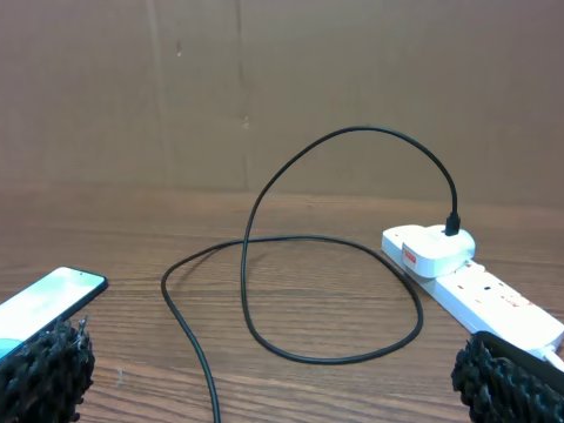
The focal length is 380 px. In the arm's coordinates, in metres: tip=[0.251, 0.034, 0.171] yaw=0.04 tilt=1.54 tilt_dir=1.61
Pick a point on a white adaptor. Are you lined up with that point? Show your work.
White adaptor: at (483, 303)
Where the gripper would land if it went straight down: below the image
Offset right in the image ~ 0.177 m
Offset up in the image ~ 0.200 m
Image right, in the arm's axes = (cos(yaw), sin(yaw)) = (cos(0.04), sin(0.04)) = (0.999, 0.040)
Image up, in the arm's axes = (-sin(yaw), cos(yaw)) = (-0.040, 0.999)
Move = offset right * image right + offset up * image up = 0.177 * (0.999, 0.040) + 0.200 * (-0.040, 0.999) = (0.169, 0.207) m
New position = tip + move = (0.251, 0.034) + (0.169, 0.207) = (0.420, 0.241) m
Length of the move = sqrt(0.169**2 + 0.207**2) = 0.267 m
Lined up (within 0.02 m)? 0.267 >= 0.02, so no
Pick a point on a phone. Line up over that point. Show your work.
Phone: at (64, 291)
Where the gripper would land if it went straight down: below the image
Offset right in the image ~ -0.236 m
Offset up in the image ~ 0.250 m
Image right, in the arm's axes = (cos(yaw), sin(yaw)) = (cos(0.04), sin(0.04)) = (0.999, 0.040)
Image up, in the arm's axes = (-sin(yaw), cos(yaw)) = (-0.040, 0.999)
Move = offset right * image right + offset up * image up = -0.236 * (0.999, 0.040) + 0.250 * (-0.040, 0.999) = (-0.246, 0.240) m
New position = tip + move = (0.251, 0.034) + (-0.246, 0.240) = (0.005, 0.274) m
Length of the move = sqrt((-0.246)**2 + 0.240**2) = 0.344 m
Already lined up (within 0.02 m)? 0.344 >= 0.02, so no
